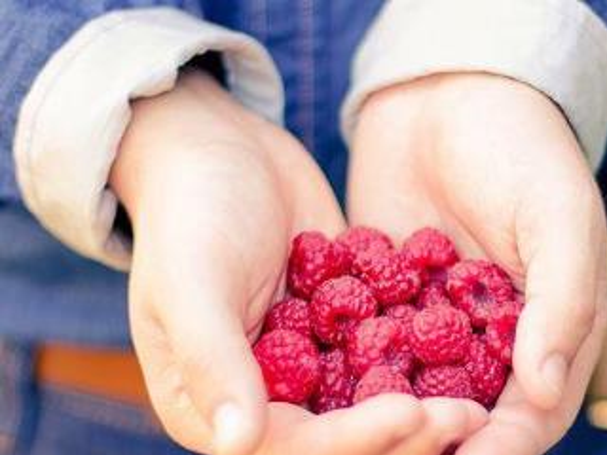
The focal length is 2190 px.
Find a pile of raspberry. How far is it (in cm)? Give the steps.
Pixel: (387, 321)
Edges: (264, 327), (518, 315)
Size in pixels = sqrt((518 - 264)**2 + (327 - 315)**2) = 254 px
True size ~ 9.6 cm
Depth = focal length * true size / size in pixels = 2190 * 9.6 / 254 = 82.8 cm
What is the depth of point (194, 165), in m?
0.784
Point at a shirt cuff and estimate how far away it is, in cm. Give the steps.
Pixel: (103, 114)
Edges: (25, 203), (209, 23)
Size in pixels = sqrt((209 - 25)**2 + (203 - 23)**2) = 257 px
True size ~ 9.5 cm
Depth = focal length * true size / size in pixels = 2190 * 9.5 / 257 = 81.0 cm
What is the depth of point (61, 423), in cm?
91.7
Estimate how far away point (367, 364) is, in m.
0.817
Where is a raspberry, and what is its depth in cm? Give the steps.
Pixel: (287, 364)
Edges: (274, 330), (302, 400)
Size in pixels = sqrt((302 - 274)**2 + (400 - 330)**2) = 75 px
True size ~ 2.7 cm
Depth = focal length * true size / size in pixels = 2190 * 2.7 / 75 = 78.8 cm
